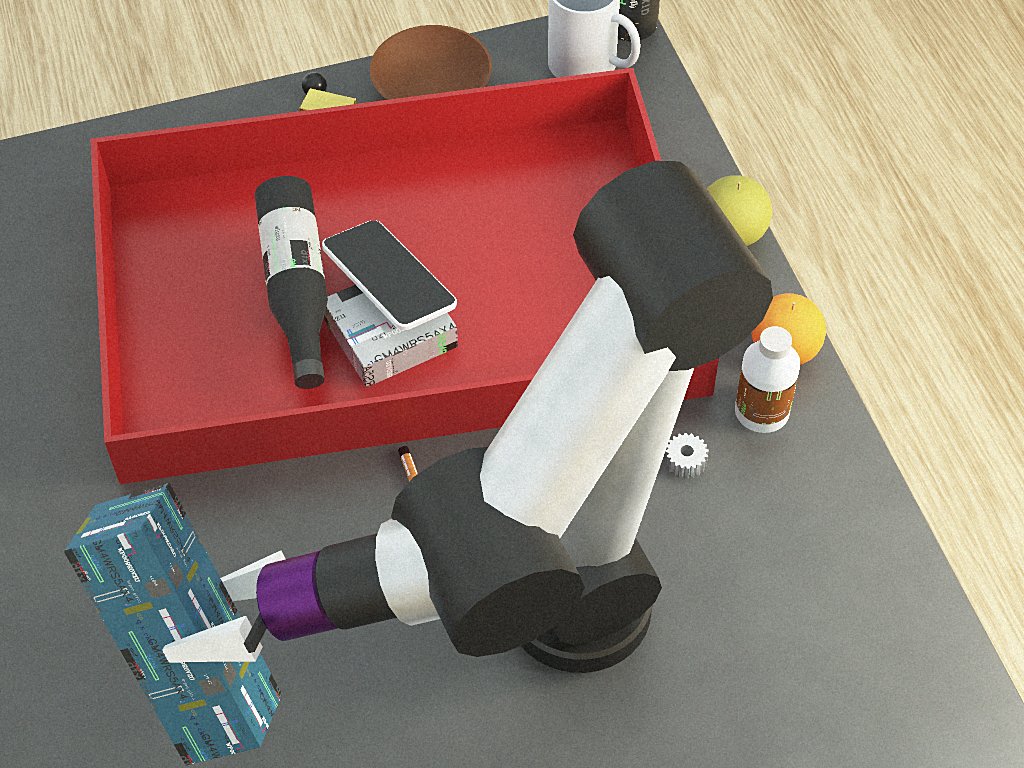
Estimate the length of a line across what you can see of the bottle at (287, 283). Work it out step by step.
Real size ~ 5.9 cm
Edge pixels: (266, 286), (324, 278)
Size in pixels = sqrt((324 - 266)**2 + (286 - 278)**2) = 59 px
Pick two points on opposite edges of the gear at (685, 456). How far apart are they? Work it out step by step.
Real size ~ 4.1 cm
Edge pixels: (683, 475), (689, 435)
Size in pixels = sqrt((689 - 683)**2 + (475 - 435)**2) = 40 px
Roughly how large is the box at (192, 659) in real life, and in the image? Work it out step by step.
Real size ~ 21.9 cm
Edge pixels: (108, 501), (241, 751)
Size in pixels = sqrt((241 - 108)**2 + (751 - 501)**2) = 283 px
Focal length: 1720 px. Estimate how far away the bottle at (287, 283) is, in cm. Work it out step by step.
Depth = focal length * real size / size in pixels = 1720 * 5.9 / 59 = 172.0 cm
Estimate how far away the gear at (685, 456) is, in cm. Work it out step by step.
Depth = focal length * real size / size in pixels = 1720 * 4.1 / 40 = 176.3 cm
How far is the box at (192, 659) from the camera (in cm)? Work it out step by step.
Depth = focal length * real size / size in pixels = 1720 * 21.9 / 283 = 133.1 cm
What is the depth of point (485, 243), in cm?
186.5
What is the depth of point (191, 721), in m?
1.33
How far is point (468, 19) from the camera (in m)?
3.10
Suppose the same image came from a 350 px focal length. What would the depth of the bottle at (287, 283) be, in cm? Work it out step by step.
Depth = focal length * real size / size in pixels = 350 * 5.9 / 59 = 35.0 cm
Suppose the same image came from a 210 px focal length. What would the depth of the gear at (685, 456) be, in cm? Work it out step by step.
Depth = focal length * real size / size in pixels = 210 * 4.1 / 40 = 21.5 cm
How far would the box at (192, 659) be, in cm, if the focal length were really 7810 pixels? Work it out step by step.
Depth = focal length * real size / size in pixels = 7810 * 21.9 / 283 = 604.4 cm
